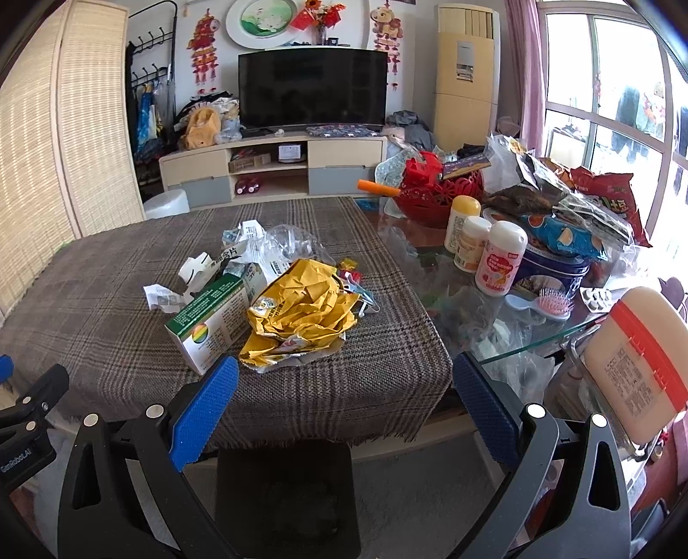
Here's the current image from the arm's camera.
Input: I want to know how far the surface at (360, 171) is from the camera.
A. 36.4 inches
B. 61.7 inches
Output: B
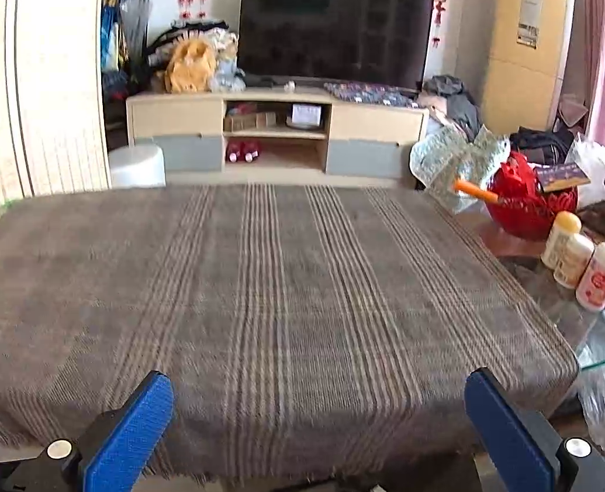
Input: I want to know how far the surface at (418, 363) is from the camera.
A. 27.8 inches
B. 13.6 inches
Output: B
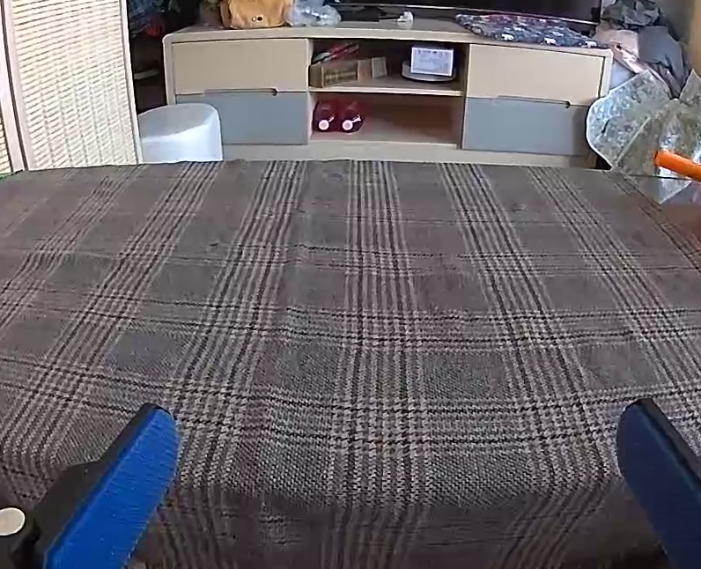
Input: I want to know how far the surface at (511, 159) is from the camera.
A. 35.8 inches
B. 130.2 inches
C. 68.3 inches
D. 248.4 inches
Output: C
